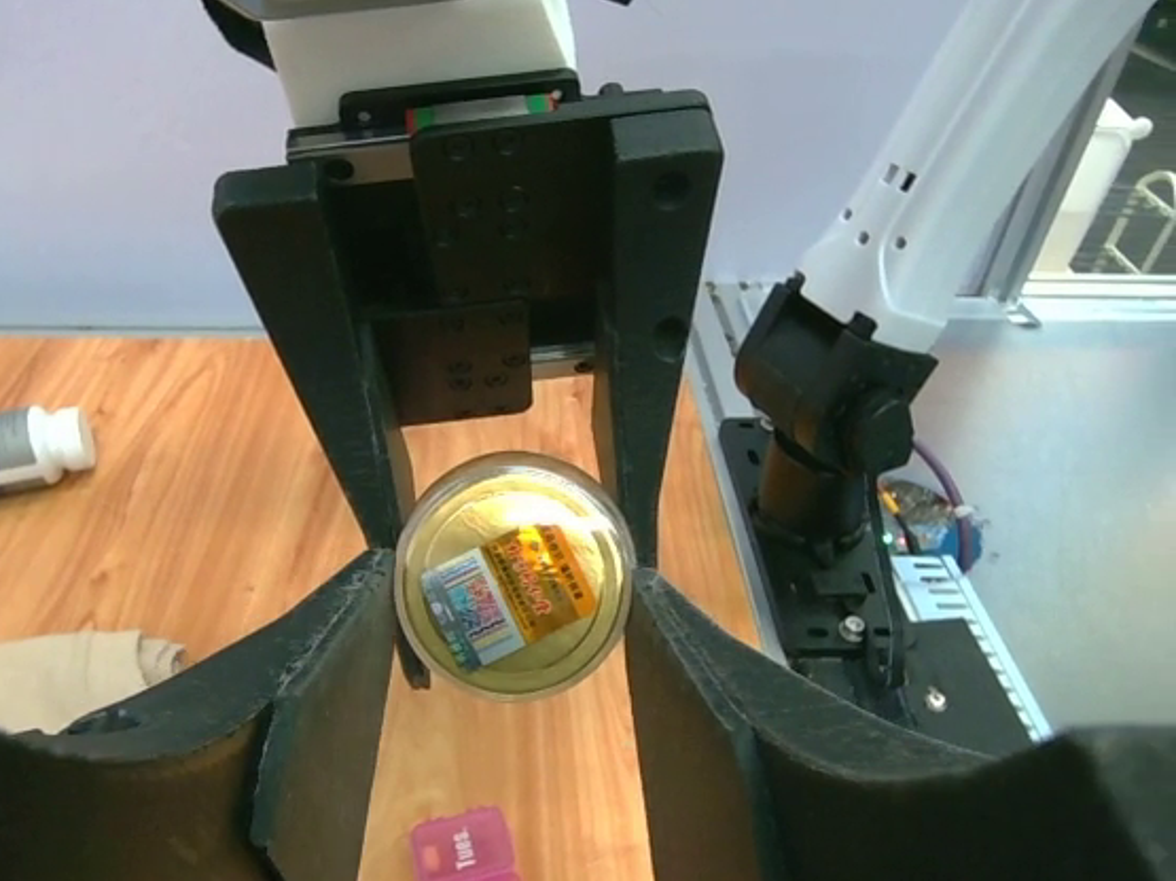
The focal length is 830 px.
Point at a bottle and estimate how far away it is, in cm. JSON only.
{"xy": [20, 450], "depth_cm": 49.9}
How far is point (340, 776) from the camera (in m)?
0.11
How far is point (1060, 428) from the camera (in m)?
0.58
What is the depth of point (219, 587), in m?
0.47
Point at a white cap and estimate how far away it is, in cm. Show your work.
Location: (66, 424)
Edge pixels: (61, 412), (80, 468)
Size in pixels = √((80 - 61)² + (468 - 412)²) = 59 px
Physical size ≈ 3.7 cm
Distance from the camera = focal length × physical size / size in pixels = 830 × 3.7 / 59 = 52.1 cm
